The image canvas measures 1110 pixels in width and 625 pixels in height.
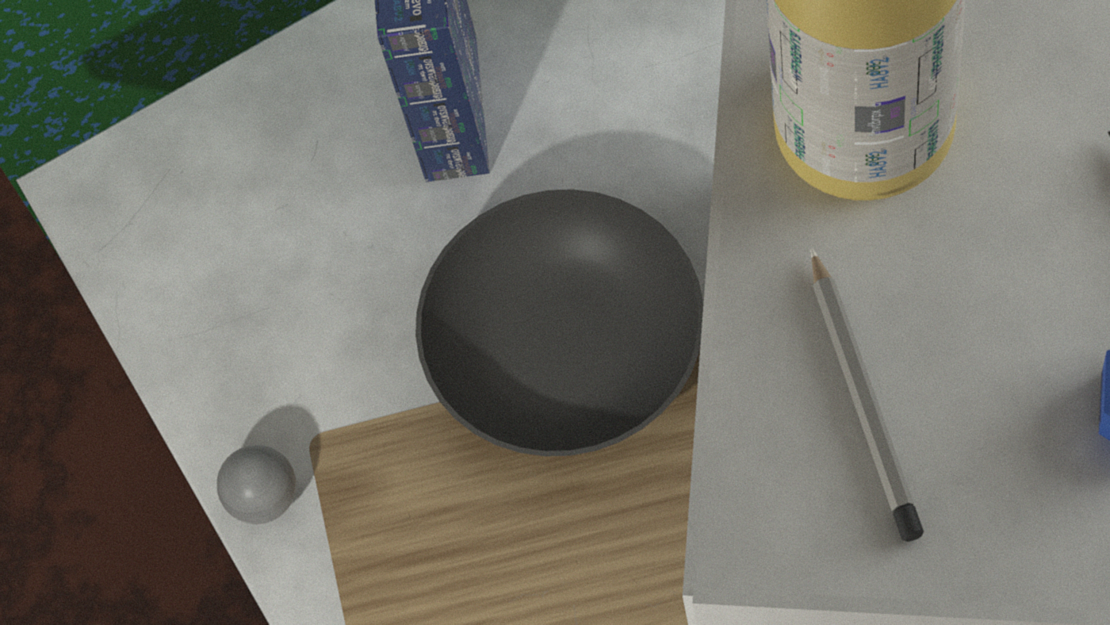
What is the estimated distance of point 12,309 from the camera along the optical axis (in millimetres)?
2320

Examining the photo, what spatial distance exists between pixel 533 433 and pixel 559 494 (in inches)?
1.43

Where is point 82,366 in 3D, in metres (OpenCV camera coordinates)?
(-0.402, 0.046, 2.292)

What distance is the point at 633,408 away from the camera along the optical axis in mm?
1480

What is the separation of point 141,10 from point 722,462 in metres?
0.917

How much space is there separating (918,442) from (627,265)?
1.994 feet

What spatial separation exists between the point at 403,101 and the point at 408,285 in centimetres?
12.1

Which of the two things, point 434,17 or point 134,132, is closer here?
point 434,17

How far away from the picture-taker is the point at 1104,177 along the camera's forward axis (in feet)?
3.116

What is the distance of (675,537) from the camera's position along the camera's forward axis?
146.3 centimetres

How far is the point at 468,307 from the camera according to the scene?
59.63 inches

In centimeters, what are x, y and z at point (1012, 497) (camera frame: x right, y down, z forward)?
(15.4, 6.2, 90.7)

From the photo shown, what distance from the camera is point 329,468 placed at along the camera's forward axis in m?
1.500

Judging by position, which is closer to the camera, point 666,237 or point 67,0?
point 666,237

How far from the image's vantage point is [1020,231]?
3.100 ft

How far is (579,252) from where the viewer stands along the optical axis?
1.524 m

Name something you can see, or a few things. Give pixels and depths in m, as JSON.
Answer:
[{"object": "bowl", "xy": [559, 323], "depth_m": 1.516}, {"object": "ball", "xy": [256, 484], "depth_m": 1.456}]

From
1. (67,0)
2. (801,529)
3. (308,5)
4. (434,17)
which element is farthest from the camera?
(308,5)
